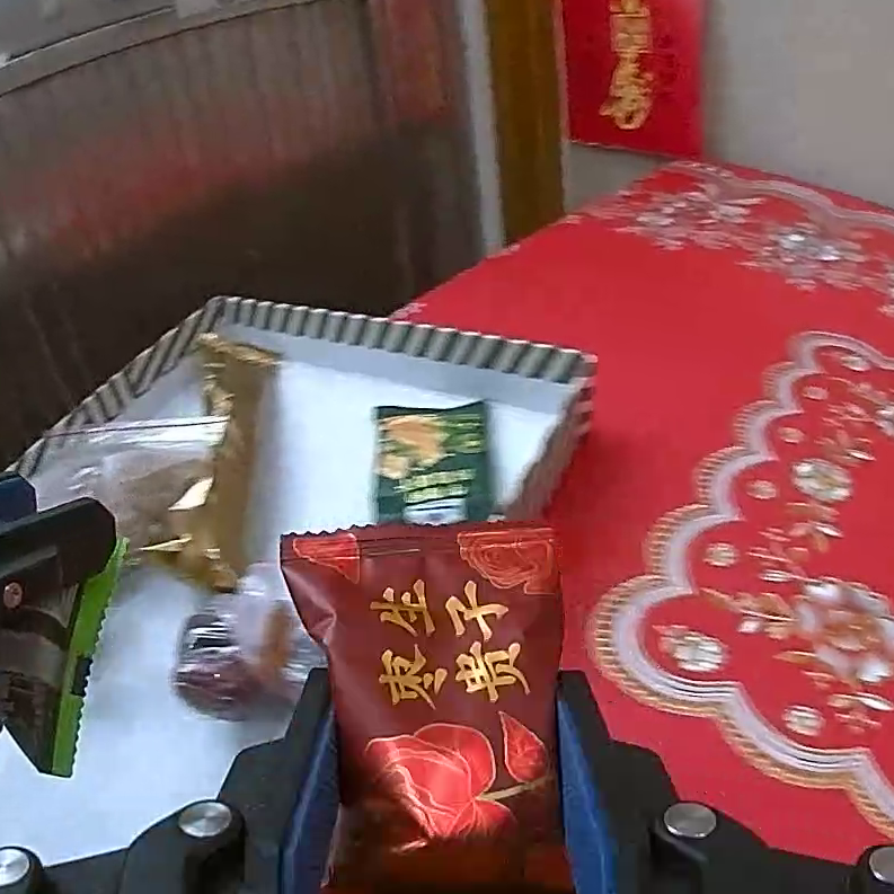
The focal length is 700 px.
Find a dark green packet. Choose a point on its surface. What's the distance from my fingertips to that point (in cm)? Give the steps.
Where the fingertips would meet: at (452, 698), depth ≈ 12.9 cm
Dark green packet: at (432, 465), depth ≈ 28.6 cm
Ahead = object depth - fingertip depth = 28.6 - 12.9 = 15.7 cm
Right of the fingertips ≈ -0.7 cm
Down from the fingertips ≈ -5.4 cm
Straight-line distance = √(ahead² + right² + down²) = √(15.7² + (-0.7)² + (-5.4)²) = 16.6 cm
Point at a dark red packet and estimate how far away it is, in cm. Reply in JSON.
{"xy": [439, 622], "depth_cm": 11.2}
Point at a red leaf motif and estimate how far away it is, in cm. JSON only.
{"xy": [439, 770], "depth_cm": 9.7}
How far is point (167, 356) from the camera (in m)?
0.352
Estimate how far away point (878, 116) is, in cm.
47.5
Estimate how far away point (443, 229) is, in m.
0.719
